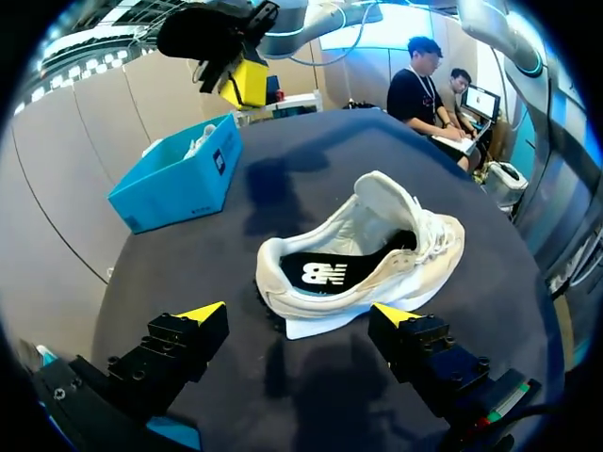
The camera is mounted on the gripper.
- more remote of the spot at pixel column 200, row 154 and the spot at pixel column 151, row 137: The spot at pixel column 151, row 137.
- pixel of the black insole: column 324, row 270
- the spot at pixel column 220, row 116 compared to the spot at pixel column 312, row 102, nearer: The spot at pixel column 220, row 116.
